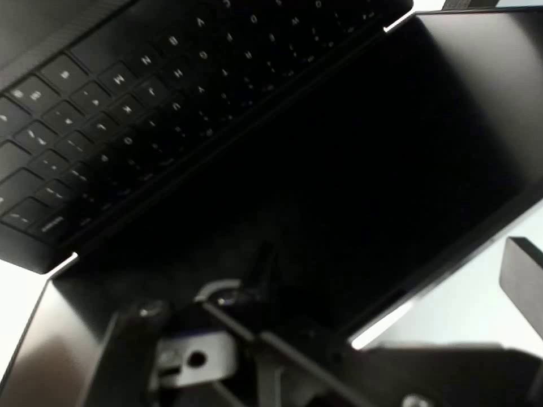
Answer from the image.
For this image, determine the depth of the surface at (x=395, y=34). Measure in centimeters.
31.0 cm
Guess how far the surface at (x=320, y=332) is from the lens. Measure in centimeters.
9.1 cm
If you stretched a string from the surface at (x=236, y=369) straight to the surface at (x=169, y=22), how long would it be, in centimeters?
19.7 cm
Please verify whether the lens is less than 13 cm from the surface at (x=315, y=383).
yep
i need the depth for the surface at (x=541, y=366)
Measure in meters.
0.075 m
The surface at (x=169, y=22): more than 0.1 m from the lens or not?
yep
